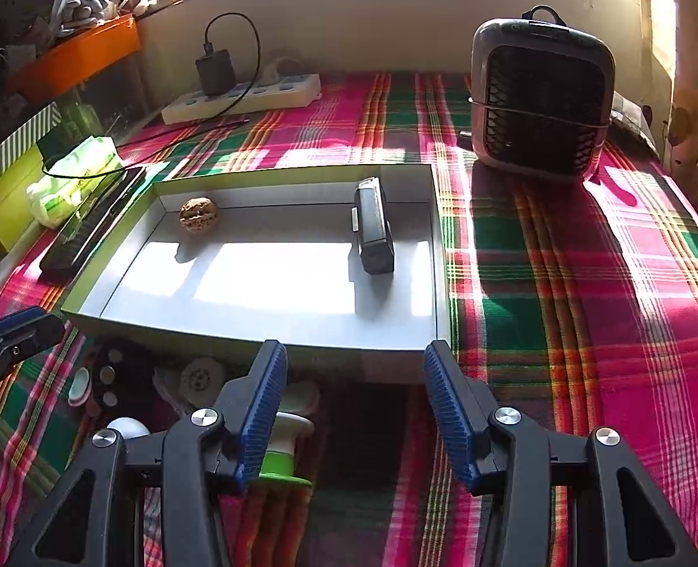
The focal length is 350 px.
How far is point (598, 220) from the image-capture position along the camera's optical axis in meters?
0.23

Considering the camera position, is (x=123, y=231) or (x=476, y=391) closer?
(x=476, y=391)

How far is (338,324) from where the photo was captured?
19.9 cm

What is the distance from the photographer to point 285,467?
133mm

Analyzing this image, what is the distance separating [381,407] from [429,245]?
11.3cm

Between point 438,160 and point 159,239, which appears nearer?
point 159,239

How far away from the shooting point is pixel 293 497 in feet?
0.46

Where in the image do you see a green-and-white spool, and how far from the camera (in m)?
(286, 449), 0.137 m

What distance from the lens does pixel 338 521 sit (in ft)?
0.43

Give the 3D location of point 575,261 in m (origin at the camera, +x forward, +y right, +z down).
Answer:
(0.208, 0.157, -0.013)

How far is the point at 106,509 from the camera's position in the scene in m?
0.04

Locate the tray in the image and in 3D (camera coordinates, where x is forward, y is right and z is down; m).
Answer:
(269, 329), at (0.202, -0.047, 0.027)

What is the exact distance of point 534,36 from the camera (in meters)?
0.18

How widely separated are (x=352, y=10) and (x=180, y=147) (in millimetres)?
335

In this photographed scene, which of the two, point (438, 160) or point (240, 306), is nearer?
point (240, 306)

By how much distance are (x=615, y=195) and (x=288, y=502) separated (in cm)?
34.4

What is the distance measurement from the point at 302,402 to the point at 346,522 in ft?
0.20

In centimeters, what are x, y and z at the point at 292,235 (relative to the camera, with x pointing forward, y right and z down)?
(25.1, -4.1, -3.4)

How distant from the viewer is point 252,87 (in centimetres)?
44.8
